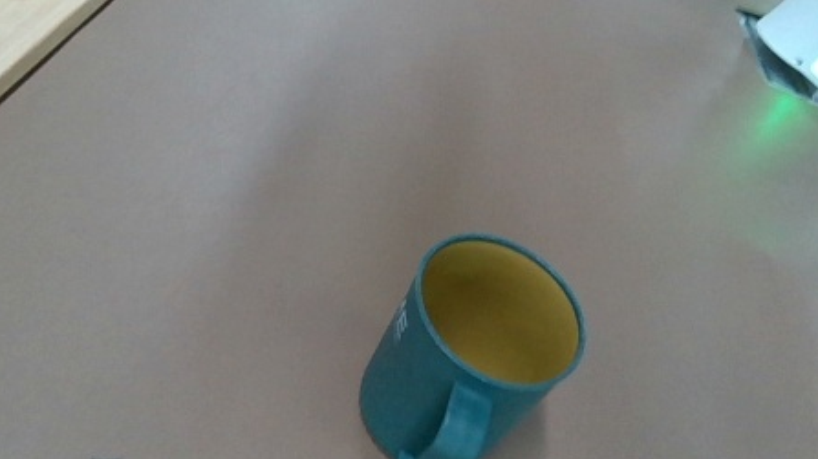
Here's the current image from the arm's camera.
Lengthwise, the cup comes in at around 11.6 centimetres.
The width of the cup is 6.9 centimetres.
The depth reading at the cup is 35.1 centimetres.
